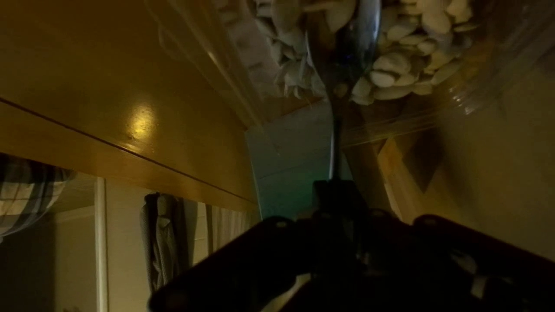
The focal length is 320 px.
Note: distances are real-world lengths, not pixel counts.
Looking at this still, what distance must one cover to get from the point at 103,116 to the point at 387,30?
0.764 feet

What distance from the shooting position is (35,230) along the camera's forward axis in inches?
121.85

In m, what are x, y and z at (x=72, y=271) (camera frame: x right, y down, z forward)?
(-1.891, 1.039, 2.909)

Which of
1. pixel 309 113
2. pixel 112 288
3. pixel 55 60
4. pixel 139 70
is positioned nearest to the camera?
pixel 55 60

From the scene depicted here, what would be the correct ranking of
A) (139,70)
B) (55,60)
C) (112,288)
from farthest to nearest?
(112,288) > (139,70) > (55,60)

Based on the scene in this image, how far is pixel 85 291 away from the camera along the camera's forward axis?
111.64 inches

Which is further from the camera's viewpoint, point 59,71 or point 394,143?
point 394,143

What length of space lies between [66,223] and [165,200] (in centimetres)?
204.8

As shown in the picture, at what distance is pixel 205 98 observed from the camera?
275mm

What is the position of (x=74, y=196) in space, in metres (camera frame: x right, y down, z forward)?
(-1.800, 0.335, 2.791)

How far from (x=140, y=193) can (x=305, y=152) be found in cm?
193.9

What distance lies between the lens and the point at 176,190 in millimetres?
580

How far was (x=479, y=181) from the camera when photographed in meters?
0.250

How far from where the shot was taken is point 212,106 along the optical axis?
294 millimetres

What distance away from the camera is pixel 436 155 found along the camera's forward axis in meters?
0.307

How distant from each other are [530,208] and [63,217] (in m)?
3.723

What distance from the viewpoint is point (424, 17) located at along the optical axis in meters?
0.149

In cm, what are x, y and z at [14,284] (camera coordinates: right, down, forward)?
(-243.3, 116.3, 292.3)

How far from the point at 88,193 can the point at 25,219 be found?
1007 mm

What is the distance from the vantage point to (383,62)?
0.570 ft

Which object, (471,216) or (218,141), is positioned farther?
(218,141)

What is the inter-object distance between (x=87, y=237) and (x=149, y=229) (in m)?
1.809

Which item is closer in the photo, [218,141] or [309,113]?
[309,113]
